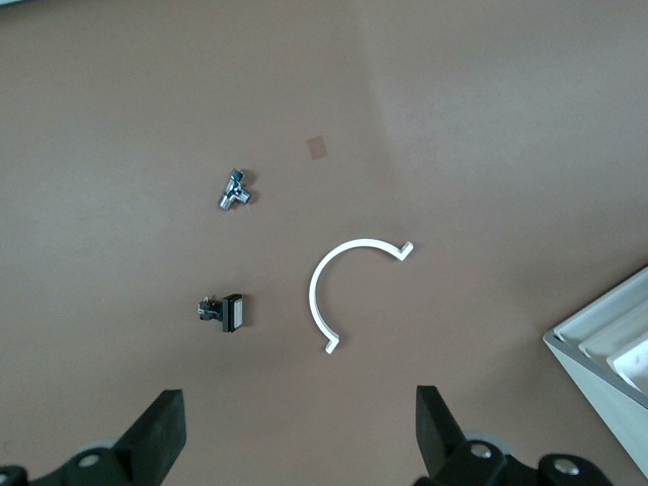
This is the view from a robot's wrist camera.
- How far is the spot at pixel column 462, row 355 from me, looking through this camera in millimetres? Tell me briefly.
- Looks like 580 mm.
- Along the viewing direction, how far away is the spot at pixel column 122, row 413 in millimetres? Tell me briefly.
- 612 mm or so.
- Depth reading at the spot at pixel column 42, row 262 in millimetres? Answer in a sentence.
- I'd estimate 591 mm.
- Less than 300 mm from the camera: is that where the spot at pixel column 574, row 187 is? (Y/N)
- N.
